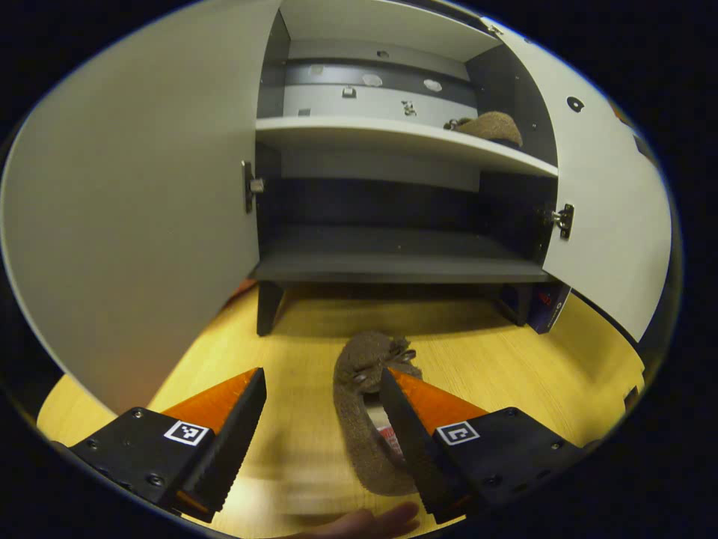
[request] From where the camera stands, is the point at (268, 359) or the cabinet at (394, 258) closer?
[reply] The point at (268, 359) is closest.
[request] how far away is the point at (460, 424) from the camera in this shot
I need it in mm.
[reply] Its depth is about 70 mm.
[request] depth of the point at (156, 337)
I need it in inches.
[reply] 3.5 in, roughly.
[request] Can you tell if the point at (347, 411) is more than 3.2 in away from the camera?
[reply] Yes.
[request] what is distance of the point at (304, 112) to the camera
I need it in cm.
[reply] The camera is 41.0 cm from the point at (304, 112).
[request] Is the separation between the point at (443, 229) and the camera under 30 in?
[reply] Yes.
